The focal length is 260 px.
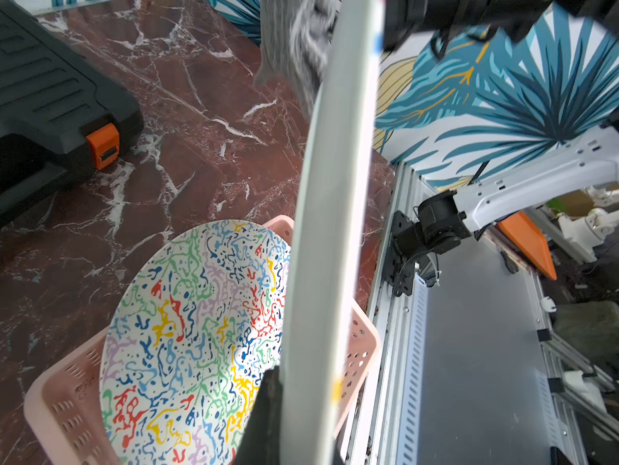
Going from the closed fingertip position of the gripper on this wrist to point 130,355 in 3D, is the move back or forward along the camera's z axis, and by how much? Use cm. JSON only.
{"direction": "forward", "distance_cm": 11.3}

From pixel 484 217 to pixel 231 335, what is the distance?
1.431 feet

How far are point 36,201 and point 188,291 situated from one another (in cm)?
18.9

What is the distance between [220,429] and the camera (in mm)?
264

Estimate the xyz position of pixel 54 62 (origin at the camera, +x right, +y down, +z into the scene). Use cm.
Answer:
(-30.0, -18.7, 27.7)

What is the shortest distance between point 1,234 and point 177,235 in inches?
6.92

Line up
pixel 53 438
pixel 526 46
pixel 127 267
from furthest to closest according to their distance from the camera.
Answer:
pixel 526 46, pixel 127 267, pixel 53 438

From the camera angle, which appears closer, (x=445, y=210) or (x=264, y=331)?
(x=264, y=331)

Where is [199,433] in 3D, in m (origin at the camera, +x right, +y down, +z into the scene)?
(-0.109, 0.186, 0.248)

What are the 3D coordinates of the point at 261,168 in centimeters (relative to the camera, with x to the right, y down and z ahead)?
(-9.4, -11.5, 49.2)

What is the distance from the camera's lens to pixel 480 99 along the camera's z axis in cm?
65.0

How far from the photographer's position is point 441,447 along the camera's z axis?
0.434 m

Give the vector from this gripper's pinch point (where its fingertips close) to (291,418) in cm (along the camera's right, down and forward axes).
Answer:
(0.4, -0.6, -2.9)

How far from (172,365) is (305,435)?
0.227 metres

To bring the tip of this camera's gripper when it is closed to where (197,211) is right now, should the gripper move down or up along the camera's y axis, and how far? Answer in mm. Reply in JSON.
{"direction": "up", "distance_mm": 80}

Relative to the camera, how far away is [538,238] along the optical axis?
41.27 inches

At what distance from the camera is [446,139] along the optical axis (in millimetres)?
735

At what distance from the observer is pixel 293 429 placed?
6.4cm

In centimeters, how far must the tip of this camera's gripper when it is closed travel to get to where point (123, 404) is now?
19.7

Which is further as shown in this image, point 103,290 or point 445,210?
point 445,210

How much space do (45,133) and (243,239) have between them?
0.226m

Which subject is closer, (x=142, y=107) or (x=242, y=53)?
(x=142, y=107)

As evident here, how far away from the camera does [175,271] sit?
0.796 ft

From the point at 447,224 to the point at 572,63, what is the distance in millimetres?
420

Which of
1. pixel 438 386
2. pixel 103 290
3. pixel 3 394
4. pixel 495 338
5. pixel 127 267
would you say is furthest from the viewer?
pixel 495 338

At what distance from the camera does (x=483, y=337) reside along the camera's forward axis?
2.036 feet

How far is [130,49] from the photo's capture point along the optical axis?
1.453 ft
